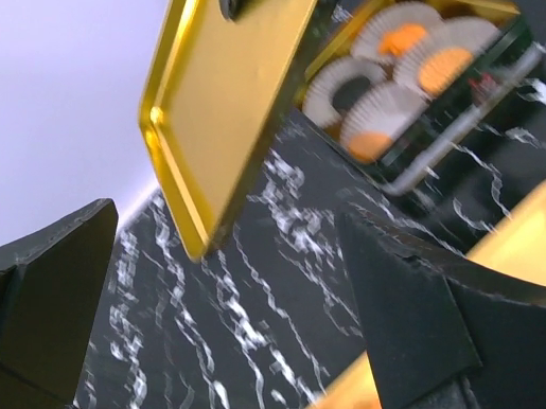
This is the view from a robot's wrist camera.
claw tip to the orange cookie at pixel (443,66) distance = 315 millimeters
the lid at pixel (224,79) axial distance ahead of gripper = 129 millimeters
